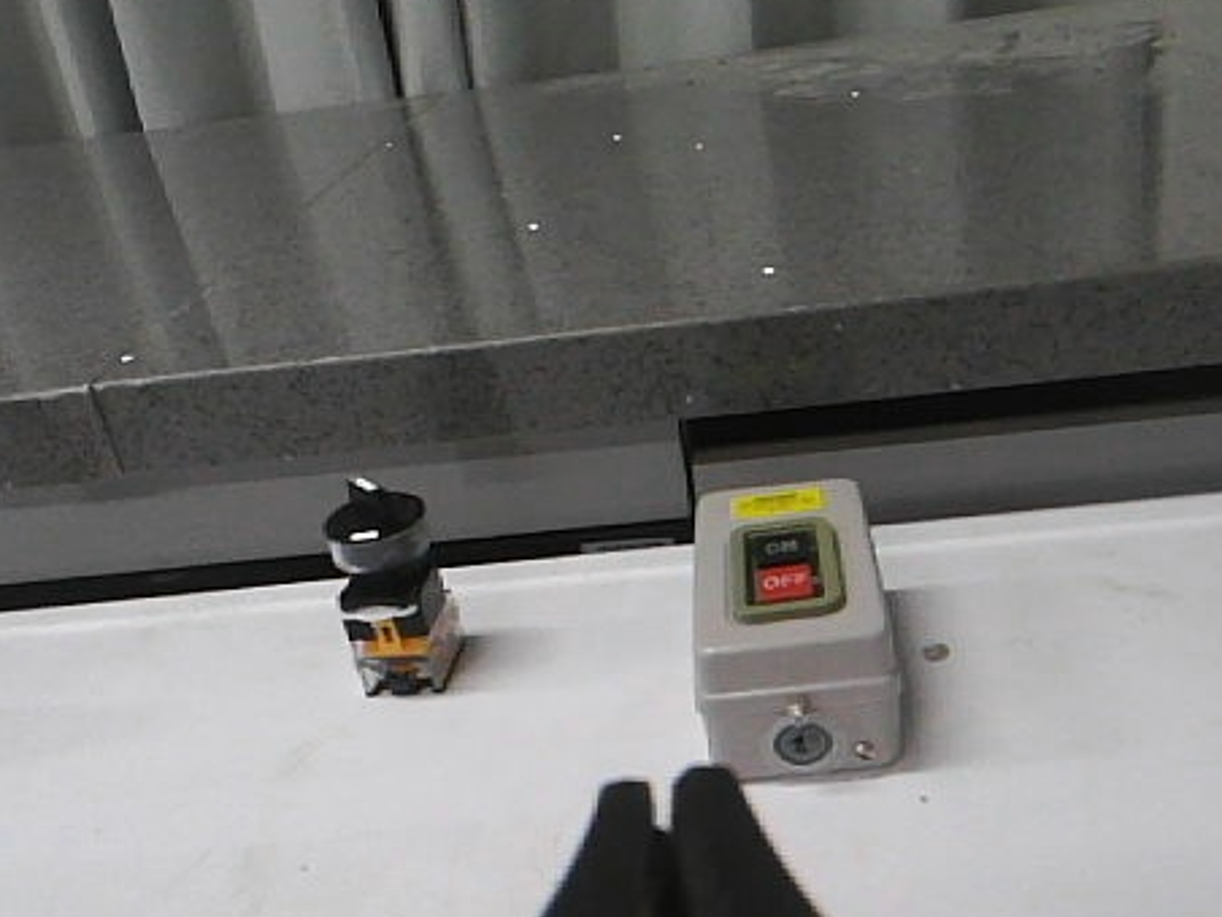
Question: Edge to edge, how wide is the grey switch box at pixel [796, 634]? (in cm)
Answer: Side to side, the width of the grey switch box at pixel [796, 634] is about 5.8 centimetres.

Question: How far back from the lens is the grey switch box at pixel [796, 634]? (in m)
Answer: The grey switch box at pixel [796, 634] has a depth from the camera of 0.374 metres.

